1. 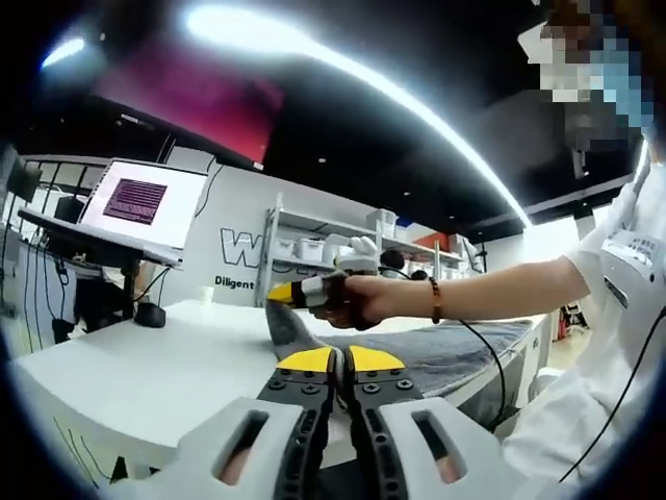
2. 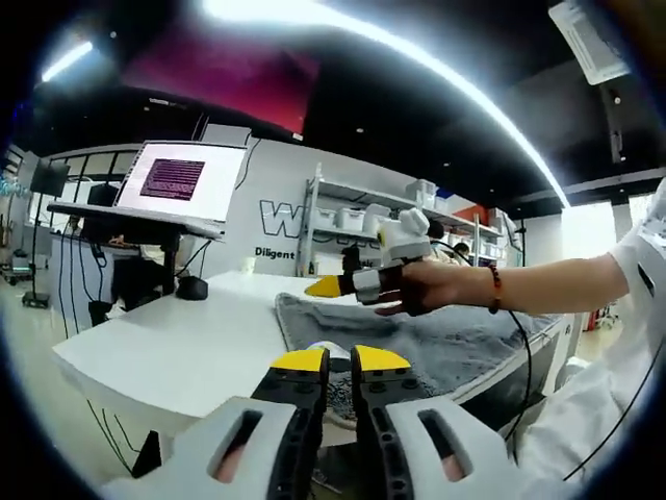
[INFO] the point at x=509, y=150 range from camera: 2.38 meters
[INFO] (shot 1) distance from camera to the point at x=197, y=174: 0.46 meters
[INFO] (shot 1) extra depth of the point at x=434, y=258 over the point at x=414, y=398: 3.96 meters
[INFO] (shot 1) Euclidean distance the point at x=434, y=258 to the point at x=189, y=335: 4.32 meters
